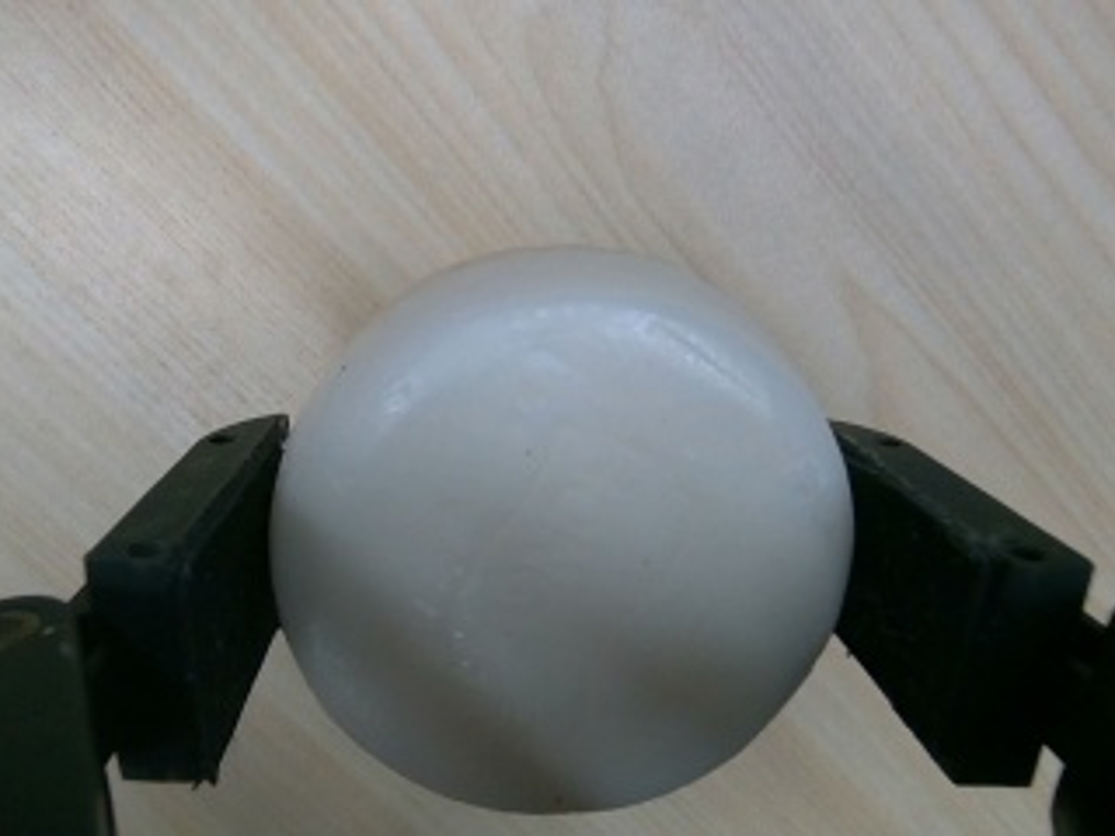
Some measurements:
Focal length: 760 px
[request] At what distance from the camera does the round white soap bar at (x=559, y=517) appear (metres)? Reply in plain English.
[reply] Along the camera's viewing axis, the round white soap bar at (x=559, y=517) is 0.076 m out.
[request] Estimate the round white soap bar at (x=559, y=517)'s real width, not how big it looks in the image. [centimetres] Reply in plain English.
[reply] The true width of the round white soap bar at (x=559, y=517) is 6.4 cm.
